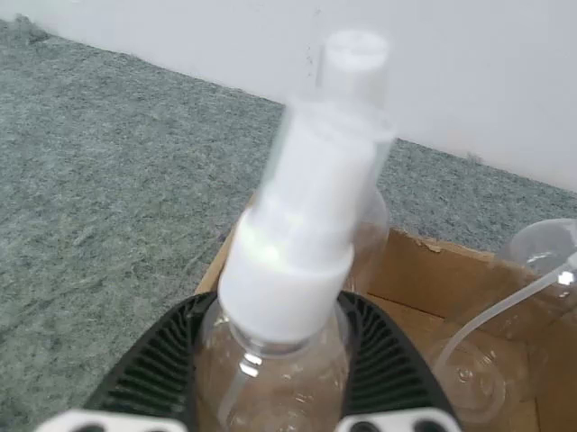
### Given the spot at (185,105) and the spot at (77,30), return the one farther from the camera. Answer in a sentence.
The spot at (77,30) is farther.

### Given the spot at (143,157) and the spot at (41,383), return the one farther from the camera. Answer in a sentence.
The spot at (143,157) is farther.

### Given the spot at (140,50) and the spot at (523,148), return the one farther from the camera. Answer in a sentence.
The spot at (140,50) is farther.

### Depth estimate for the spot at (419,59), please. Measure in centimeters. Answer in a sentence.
I'd estimate 34.8 centimeters.

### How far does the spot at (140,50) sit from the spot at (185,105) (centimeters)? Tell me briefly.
Around 11.2 centimeters.

